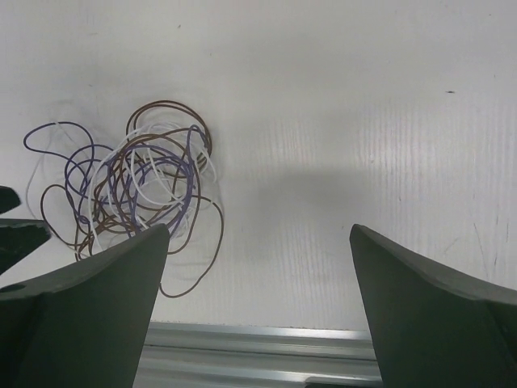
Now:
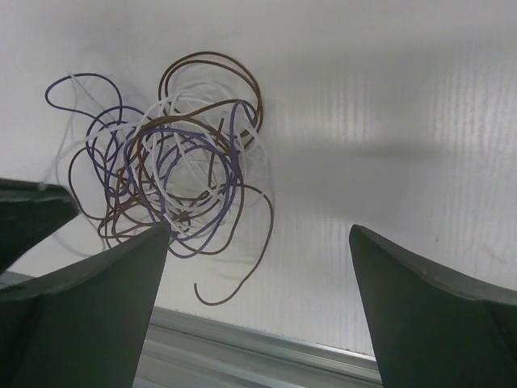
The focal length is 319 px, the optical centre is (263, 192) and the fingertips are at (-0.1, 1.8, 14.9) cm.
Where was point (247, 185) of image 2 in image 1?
[201, 197]
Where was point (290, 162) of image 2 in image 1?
[234, 179]
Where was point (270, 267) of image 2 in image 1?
[222, 265]
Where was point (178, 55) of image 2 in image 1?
[142, 103]
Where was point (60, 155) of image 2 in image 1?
[30, 192]
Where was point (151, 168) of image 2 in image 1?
[127, 183]
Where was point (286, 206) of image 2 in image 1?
[234, 214]
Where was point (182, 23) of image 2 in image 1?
[145, 80]
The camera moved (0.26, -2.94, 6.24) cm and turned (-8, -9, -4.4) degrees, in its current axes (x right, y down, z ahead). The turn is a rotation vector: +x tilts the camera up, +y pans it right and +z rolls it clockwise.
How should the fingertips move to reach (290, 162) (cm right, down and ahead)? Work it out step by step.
In image 1: (234, 179)
Lens distortion: small
Corrected for the turn = (234, 179) rotated by (8, 9, 4.4) degrees = (287, 134)
Disparity in y = 134 − 162 = -28 px
Pixels from centre = 134 − 192 = -58 px
Depth = (focal length × move down − pixels from centre × move ahead) / disparity = (319 × (-2.94) − (-58) × 6.24) / (-28) = (-937.86 − (-361.92)) / (-28) = -575.94 / (-28) = 20.6 cm
Right of the camera = (x − centre x) × depth / focal length = (290 − 263) × 20.6 / 319 = 1.7 cm
Down from the camera = (y − centre y) × depth / focal length = (162 − 192) × 20.6 / 319 = -1.9 cm
From the fingertips = (right, down, depth) − fingertips = (1.7, -1.9, 20.6) − (-0.1, 1.8, 14.9) = (1.8, -3.7, 5.7) cm
If I closed now, would that point be between the fingertips? no
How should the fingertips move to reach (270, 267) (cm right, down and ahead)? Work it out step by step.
In image 1: (222, 265)
Lens distortion: small
Corrected for the turn = (222, 265) rotated by (8, 9, 4.4) degrees = (269, 217)
Disparity in y = 217 − 267 = -50 px
Pixels from centre = 217 − 192 = 25 px
Depth = (focal length × move down − pixels from centre × move ahead) / disparity = (319 × (-2.94) − 25 × 6.24) / (-50) = (-937.86 − 156) / (-50) = -1093.86 / (-50) = 21.9 cm
Right of the camera = (x − centre x) × depth / focal length = (270 − 263) × 21.9 / 319 = 0.5 cm
Down from the camera = (y − centre y) × depth / focal length = (267 − 192) × 21.9 / 319 = 5.1 cm
From the fingertips = (right, down, depth) − fingertips = (0.5, 5.1, 21.9) − (-0.1, 1.8, 14.9) = (0.6, 3.3, 7.0) cm
If I closed now, would that point be between the fingertips? no
